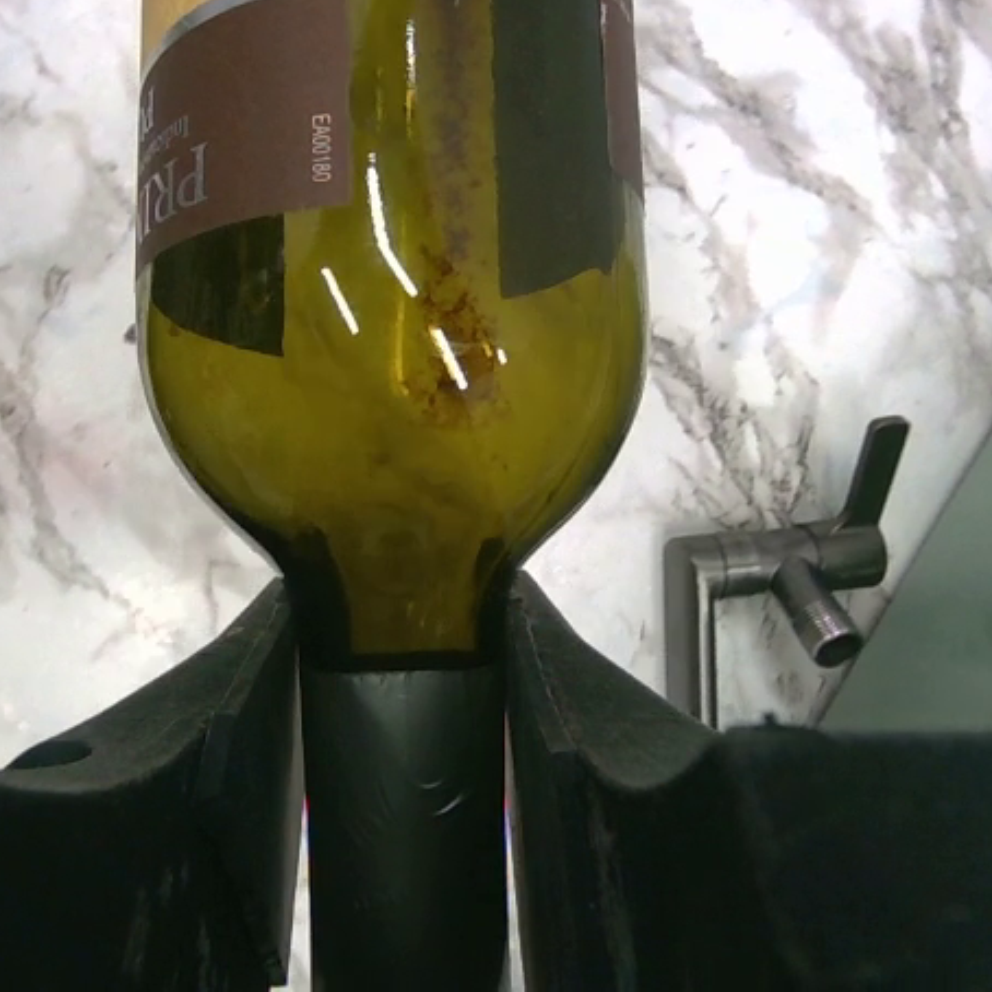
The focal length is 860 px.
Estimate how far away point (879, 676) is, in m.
0.341
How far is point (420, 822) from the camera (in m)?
0.107
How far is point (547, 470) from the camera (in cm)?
10.6
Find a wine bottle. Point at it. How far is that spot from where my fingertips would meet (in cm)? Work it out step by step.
Where the fingertips would meet: at (414, 586), depth ≈ 14.9 cm
Wine bottle: at (390, 258), depth ≈ 9.6 cm
Ahead = object depth - fingertip depth = 9.6 - 14.9 = -5.3 cm
Right of the fingertips ≈ -0.1 cm
Down from the fingertips ≈ -4.3 cm
Total distance = √(ahead² + right² + down²) = √((-5.3)² + (-0.1)² + (-4.3)²) = 6.8 cm
